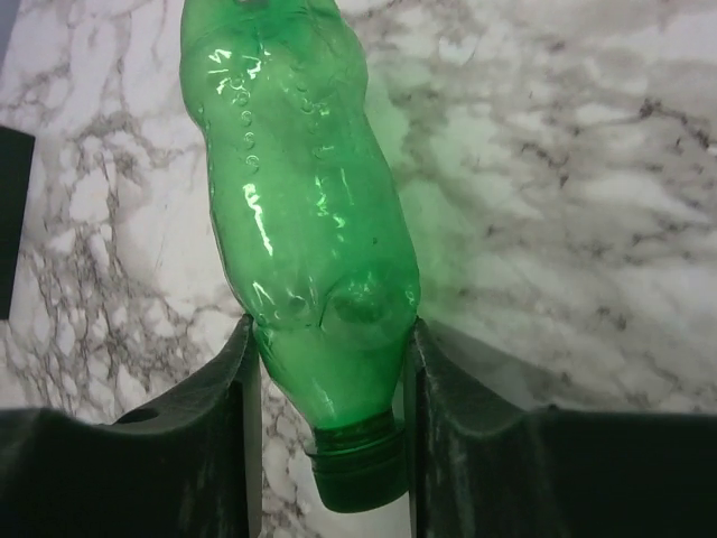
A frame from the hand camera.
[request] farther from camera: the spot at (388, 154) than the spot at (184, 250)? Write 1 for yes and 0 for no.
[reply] 0
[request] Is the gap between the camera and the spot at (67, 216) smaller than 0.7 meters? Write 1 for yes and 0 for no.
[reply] 1
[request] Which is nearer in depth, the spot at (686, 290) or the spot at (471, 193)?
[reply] The closer one is the spot at (686, 290).
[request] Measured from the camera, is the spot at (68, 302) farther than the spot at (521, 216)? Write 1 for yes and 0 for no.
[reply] 1
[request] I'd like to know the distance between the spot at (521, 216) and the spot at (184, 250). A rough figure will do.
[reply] Straight line: 0.18 meters.
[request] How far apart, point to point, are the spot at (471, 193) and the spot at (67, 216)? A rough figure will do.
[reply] Estimated: 0.31 meters.
